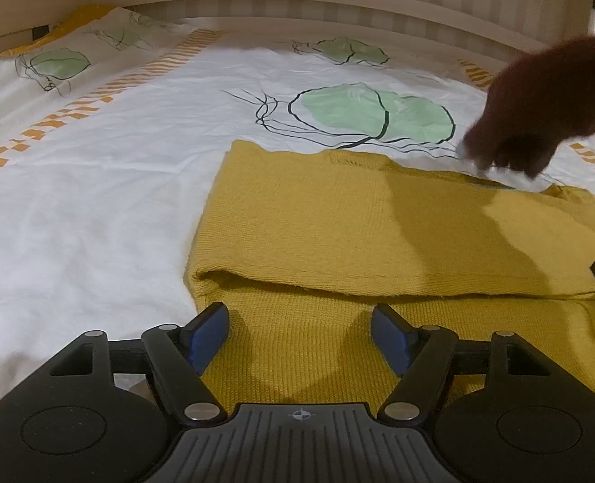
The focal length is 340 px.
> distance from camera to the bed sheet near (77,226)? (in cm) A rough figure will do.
Approx. 18 centimetres
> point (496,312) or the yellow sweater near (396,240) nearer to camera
Point (496,312)
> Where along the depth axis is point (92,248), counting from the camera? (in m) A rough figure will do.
Approx. 0.16 metres
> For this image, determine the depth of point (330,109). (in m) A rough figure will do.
Approx. 0.42 metres
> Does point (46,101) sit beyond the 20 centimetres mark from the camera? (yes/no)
Yes
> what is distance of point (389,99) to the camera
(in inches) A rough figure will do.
Approx. 19 inches
